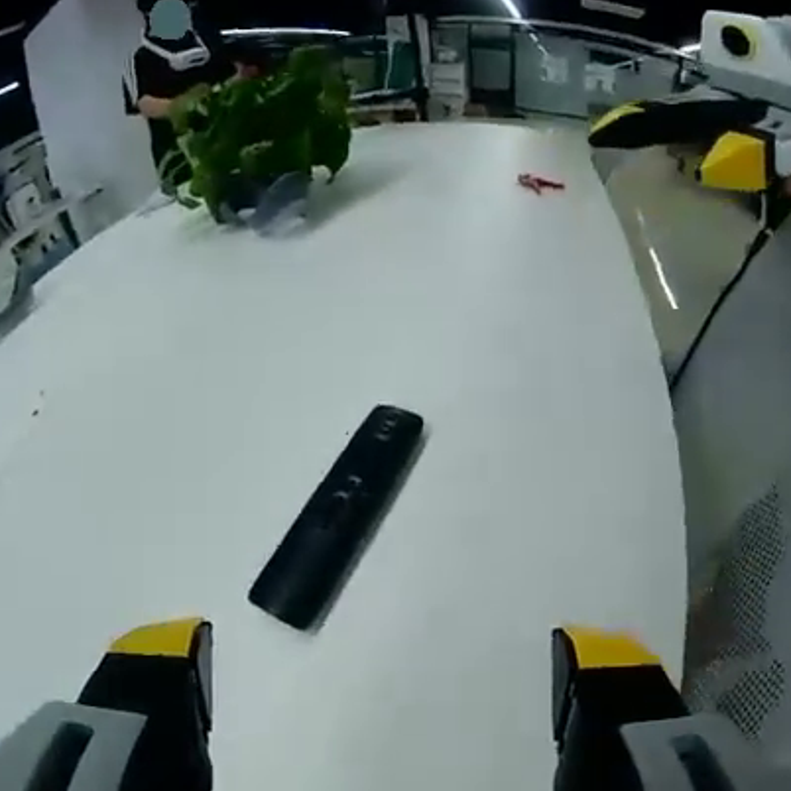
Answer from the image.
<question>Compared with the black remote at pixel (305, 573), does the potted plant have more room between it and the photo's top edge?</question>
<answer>No</answer>
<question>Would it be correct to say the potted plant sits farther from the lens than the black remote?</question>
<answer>Yes</answer>
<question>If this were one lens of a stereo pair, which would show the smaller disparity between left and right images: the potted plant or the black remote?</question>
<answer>The potted plant</answer>
